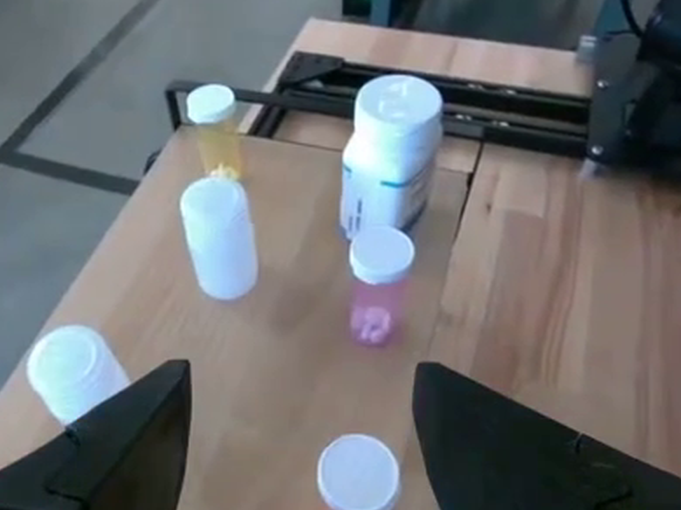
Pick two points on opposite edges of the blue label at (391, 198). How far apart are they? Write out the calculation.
Real size ≈ 4.5 cm
Edge pixels: (342, 201), (427, 197)
Size in the image = √((427 − 342)² + (201 − 197)²) = 85 px
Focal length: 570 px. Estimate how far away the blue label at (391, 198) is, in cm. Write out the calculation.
Distance = focal length × real size ÷ size in the image = 570 × 4.5 ÷ 85 = 30.2 cm
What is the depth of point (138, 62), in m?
2.220
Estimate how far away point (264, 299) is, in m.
0.300
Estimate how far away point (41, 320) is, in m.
1.518
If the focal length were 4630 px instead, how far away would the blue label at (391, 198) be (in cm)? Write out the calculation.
Distance = focal length × real size ÷ size in the image = 4630 × 4.5 ÷ 85 = 245.1 cm
